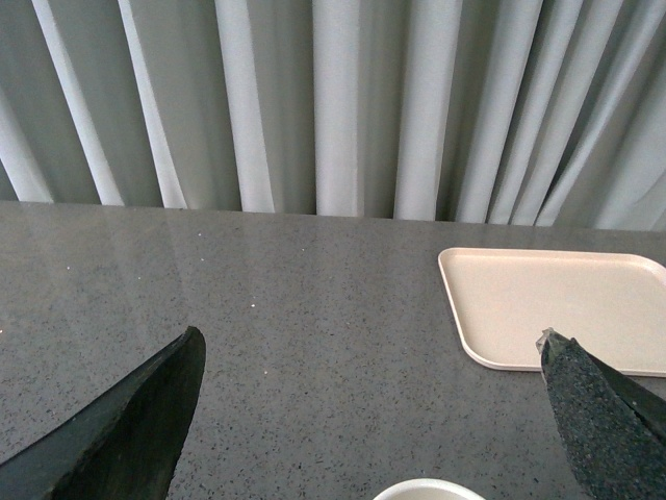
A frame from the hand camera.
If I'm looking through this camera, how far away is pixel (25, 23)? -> I'd estimate 58.4 cm.
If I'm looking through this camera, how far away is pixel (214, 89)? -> I'd estimate 62.6 cm.
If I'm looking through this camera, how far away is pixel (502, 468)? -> I'd estimate 31.9 cm.
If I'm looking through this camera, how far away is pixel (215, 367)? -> I'd estimate 40.5 cm.
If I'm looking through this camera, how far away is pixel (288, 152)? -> I'd estimate 66.7 cm.
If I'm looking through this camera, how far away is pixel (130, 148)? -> I'd estimate 68.4 cm.
